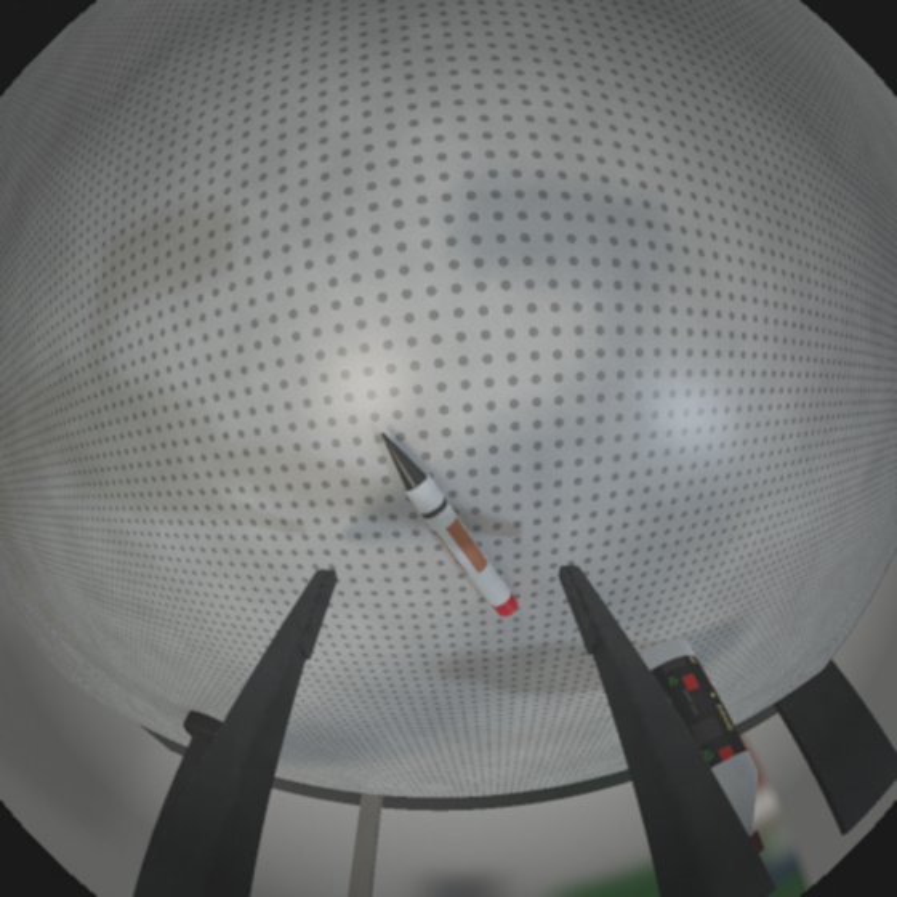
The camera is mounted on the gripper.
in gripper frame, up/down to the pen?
up by 1.2 centimeters
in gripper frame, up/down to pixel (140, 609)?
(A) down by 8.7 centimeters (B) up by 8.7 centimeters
A
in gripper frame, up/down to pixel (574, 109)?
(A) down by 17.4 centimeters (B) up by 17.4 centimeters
B
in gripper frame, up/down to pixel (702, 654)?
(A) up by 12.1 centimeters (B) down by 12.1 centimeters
B
